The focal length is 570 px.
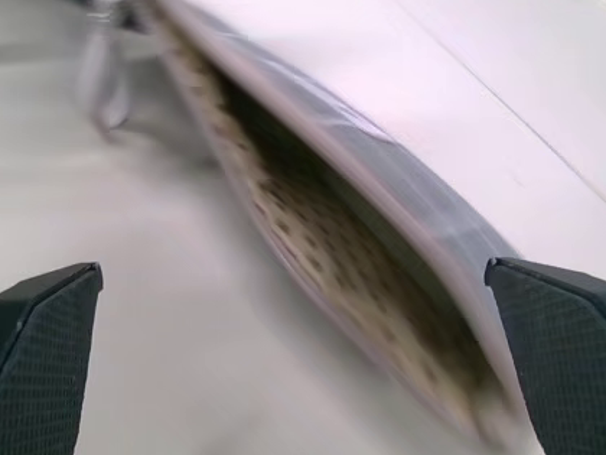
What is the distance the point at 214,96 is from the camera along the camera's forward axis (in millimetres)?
175

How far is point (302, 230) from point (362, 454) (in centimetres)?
6.5

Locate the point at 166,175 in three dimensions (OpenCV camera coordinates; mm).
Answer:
(-50, -19, 206)

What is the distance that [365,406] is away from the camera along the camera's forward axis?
0.170 m

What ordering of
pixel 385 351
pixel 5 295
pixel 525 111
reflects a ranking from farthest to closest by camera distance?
pixel 525 111 → pixel 385 351 → pixel 5 295

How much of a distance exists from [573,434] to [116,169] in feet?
0.540

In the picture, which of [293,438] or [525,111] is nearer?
[293,438]

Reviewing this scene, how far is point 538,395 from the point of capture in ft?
0.290

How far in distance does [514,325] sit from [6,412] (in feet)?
0.254

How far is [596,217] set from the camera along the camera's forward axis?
0.317 m

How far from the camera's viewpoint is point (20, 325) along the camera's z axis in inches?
2.65

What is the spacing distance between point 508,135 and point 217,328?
9.69 inches

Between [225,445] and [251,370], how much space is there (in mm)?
25

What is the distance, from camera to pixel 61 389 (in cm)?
7.6

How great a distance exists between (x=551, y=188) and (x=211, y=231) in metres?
0.209

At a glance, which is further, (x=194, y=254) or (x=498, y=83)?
(x=498, y=83)

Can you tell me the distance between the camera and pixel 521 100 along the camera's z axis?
0.394 m

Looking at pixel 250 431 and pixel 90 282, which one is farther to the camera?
pixel 250 431

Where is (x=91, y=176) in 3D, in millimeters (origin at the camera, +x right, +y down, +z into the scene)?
(-73, -18, 192)

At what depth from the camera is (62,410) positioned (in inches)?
3.01

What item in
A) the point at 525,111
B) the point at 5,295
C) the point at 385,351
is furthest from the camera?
the point at 525,111

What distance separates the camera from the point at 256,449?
0.486ft

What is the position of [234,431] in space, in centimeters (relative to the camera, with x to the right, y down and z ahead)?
(-1.8, 5.4, 14.9)
